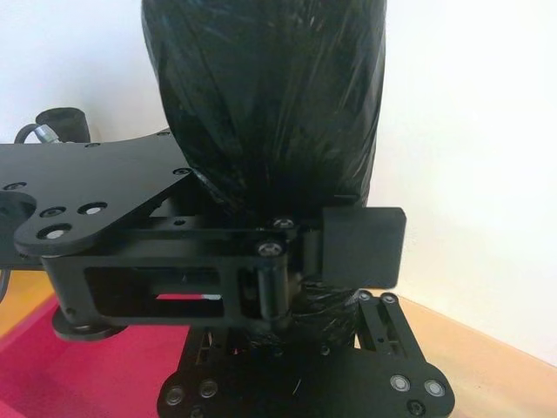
[request] Compute the depth of pixel (x=481, y=267) in camera coordinates.
a) 0.449 m
b) 0.654 m
c) 0.309 m
[reply] c)
[request] Compute the depth of the bag at (x=269, y=104) in camera coordinates.
a) 0.075 m
b) 0.134 m
[reply] a)
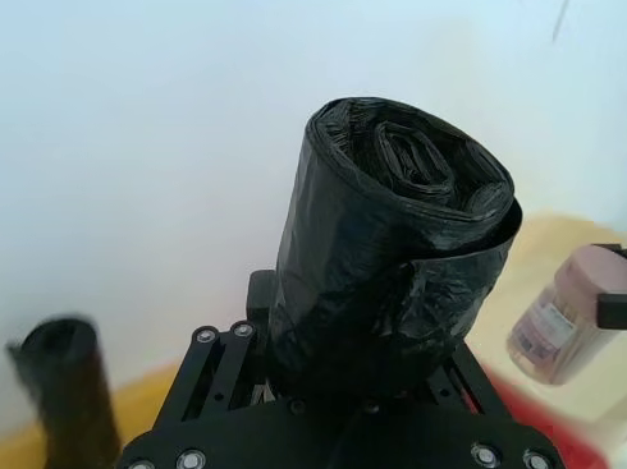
[request] Compute the depth of pixel (x=58, y=127) in camera coordinates.
a) 0.537 m
b) 0.273 m
[reply] b)
[request] Compute the depth of the slim black roll at (x=71, y=447) in camera coordinates.
a) 0.159 m
b) 0.315 m
[reply] b)
